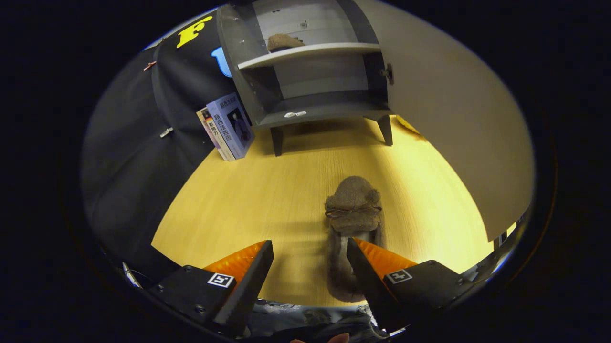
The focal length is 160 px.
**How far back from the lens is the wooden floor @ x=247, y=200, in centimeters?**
35.3 centimeters, roughly.

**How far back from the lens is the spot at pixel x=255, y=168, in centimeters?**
44.4 centimeters, roughly.

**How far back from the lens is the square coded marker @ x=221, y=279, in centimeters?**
6.2 centimeters, roughly.

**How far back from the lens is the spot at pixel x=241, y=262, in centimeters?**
9.6 centimeters, roughly.

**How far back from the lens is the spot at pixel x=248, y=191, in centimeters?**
37.7 centimeters, roughly.

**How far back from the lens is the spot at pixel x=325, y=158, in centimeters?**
40.9 centimeters, roughly.

